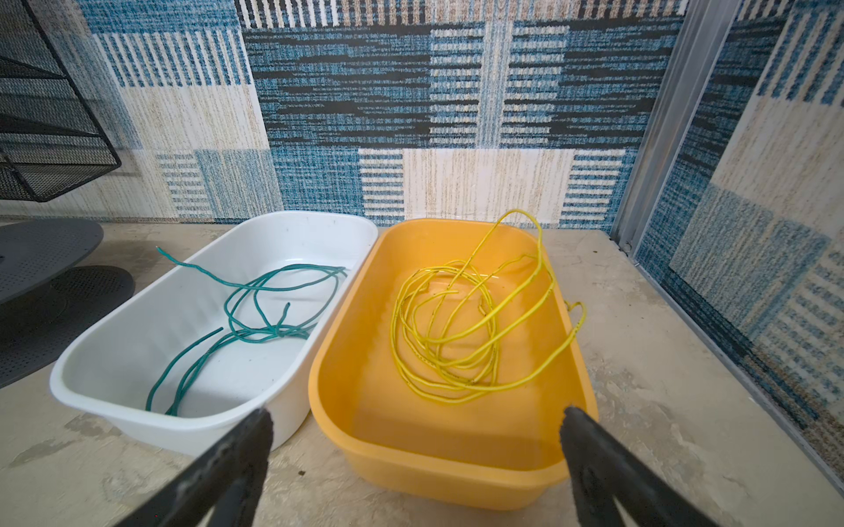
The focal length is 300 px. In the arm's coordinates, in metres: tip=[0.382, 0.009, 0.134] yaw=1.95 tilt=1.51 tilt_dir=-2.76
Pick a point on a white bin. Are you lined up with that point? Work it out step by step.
White bin: at (68, 369)
Spot straight below the gripper: below the image
Offset right in the image ≈ -0.217 m
Offset up in the image ≈ 0.074 m
Image right, in the arm's axes = (cos(yaw), sin(yaw)) = (cos(1.95), sin(1.95)) = (-0.370, 0.929)
Image up, in the arm's axes = (-sin(yaw), cos(yaw)) = (-0.929, -0.370)
Move = offset right × image right + offset up × image up = -0.217 × (-0.370, 0.929) + 0.074 × (-0.929, -0.370) = (0.012, -0.229) m
New position = tip + move = (0.382, 0.009) + (0.012, -0.229) = (0.394, -0.220) m
Distance to move = √(0.012² + (-0.229)²) = 0.229 m
Lined up (within 0.02 m)? 0.229 ≥ 0.02, so no
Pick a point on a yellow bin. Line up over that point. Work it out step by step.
Yellow bin: at (320, 379)
Spot straight below the gripper: below the image
Offset right in the image ≈ -0.056 m
Offset up in the image ≈ 0.062 m
Image right, in the arm's axes = (cos(yaw), sin(yaw)) = (cos(1.95), sin(1.95)) = (-0.370, 0.929)
Image up, in the arm's axes = (-sin(yaw), cos(yaw)) = (-0.929, -0.370)
Move = offset right × image right + offset up × image up = -0.056 × (-0.370, 0.929) + 0.062 × (-0.929, -0.370) = (-0.037, -0.075) m
New position = tip + move = (0.382, 0.009) + (-0.037, -0.075) = (0.345, -0.066) m
Distance to move = √((-0.037)² + (-0.075)²) = 0.084 m
Lined up already (within 0.02 m)? 0.084 ≥ 0.02, so no
